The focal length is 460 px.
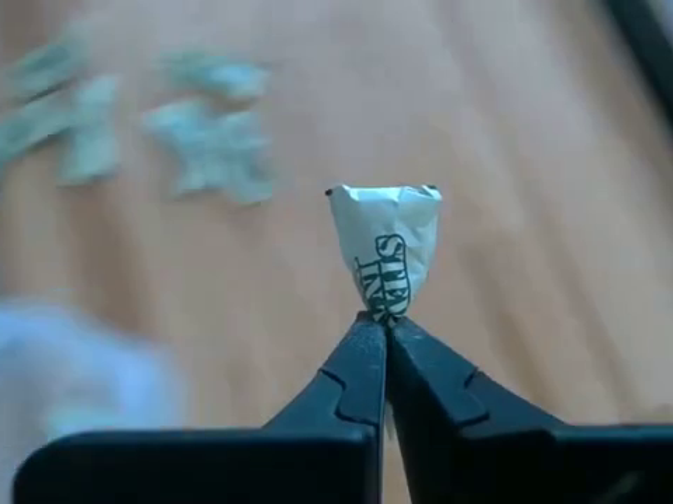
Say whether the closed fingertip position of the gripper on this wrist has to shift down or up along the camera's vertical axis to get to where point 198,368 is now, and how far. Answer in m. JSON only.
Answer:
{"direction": "down", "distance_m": 0.045}

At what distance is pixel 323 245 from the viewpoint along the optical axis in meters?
0.261

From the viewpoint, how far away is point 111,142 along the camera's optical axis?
28.0 centimetres

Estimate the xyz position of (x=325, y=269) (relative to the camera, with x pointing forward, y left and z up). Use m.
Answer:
(0.258, 0.006, -0.010)

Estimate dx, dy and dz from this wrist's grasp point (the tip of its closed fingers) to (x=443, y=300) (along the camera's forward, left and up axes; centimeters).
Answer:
(14.3, -4.6, -0.8)

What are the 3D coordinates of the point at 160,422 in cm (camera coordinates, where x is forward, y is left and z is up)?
(24.3, 9.4, -9.1)

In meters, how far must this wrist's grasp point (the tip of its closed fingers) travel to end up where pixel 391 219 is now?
0.027

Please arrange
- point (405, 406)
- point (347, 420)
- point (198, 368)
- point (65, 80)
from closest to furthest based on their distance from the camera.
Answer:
point (347, 420), point (405, 406), point (198, 368), point (65, 80)

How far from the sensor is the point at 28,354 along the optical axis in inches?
10.07

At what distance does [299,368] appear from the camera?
0.811ft

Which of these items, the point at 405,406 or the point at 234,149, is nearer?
the point at 405,406

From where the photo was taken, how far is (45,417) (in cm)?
24.7

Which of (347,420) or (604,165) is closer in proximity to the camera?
(347,420)

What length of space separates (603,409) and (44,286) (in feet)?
1.040

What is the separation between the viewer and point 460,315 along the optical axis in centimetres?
24.9

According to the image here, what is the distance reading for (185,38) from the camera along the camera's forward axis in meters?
0.294

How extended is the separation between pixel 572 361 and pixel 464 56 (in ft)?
0.630

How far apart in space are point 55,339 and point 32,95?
0.510 feet

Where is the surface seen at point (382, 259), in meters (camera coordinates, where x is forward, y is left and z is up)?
(0.102, -0.010, -0.002)

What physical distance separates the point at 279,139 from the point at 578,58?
0.192 m

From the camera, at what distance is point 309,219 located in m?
0.265

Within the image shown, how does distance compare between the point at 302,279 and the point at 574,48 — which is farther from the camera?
the point at 574,48

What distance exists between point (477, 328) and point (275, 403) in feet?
0.383

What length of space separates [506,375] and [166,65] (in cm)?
27.7

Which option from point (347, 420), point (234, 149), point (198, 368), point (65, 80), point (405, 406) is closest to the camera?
point (347, 420)

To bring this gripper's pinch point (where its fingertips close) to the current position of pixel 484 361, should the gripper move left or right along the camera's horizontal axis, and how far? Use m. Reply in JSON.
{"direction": "right", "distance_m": 0.067}

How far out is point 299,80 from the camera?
0.932ft
